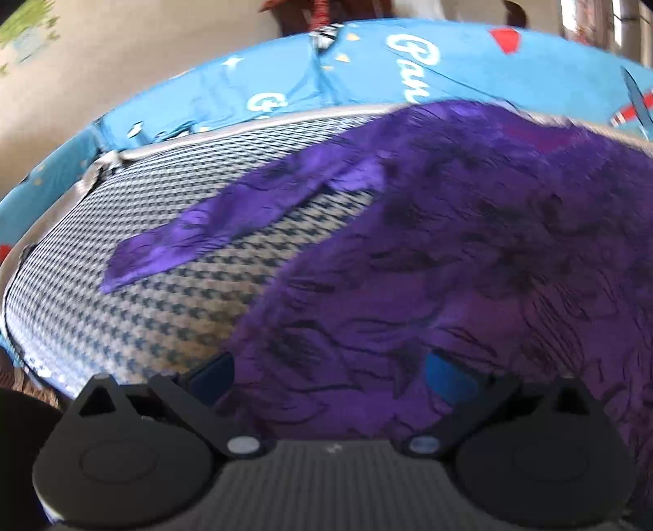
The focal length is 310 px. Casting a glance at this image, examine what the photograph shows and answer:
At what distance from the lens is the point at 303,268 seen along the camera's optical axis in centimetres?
22.1

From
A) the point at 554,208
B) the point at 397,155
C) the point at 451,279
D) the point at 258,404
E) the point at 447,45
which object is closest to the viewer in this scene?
the point at 258,404

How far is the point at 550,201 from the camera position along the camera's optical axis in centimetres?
24.9

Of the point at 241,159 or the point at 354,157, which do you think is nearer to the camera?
the point at 354,157

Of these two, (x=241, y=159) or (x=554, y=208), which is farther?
(x=241, y=159)

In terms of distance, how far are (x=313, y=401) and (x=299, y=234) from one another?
173mm

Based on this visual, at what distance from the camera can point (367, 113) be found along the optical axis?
1.586ft

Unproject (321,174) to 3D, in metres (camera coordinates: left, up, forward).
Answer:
(0.005, 0.096, 0.316)

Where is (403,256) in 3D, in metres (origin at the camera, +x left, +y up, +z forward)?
(-0.059, 0.007, 0.229)

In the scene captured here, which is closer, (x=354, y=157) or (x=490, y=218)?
(x=490, y=218)

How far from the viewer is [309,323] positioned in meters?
0.198

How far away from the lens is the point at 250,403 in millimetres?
173

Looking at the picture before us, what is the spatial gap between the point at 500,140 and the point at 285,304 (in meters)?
0.343

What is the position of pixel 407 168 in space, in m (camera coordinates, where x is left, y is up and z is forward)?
(-0.084, 0.103, 0.306)

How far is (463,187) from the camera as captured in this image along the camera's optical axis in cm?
28.3

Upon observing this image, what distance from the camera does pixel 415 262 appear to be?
22.5 cm

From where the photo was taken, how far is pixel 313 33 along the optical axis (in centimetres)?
46.6

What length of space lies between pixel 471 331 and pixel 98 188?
0.850m

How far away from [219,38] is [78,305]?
1.681 m

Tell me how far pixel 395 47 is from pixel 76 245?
0.675 m

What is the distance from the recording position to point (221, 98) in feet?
1.860

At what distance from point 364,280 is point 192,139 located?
585 millimetres

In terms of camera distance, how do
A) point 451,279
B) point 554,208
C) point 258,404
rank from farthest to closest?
point 554,208 > point 451,279 > point 258,404
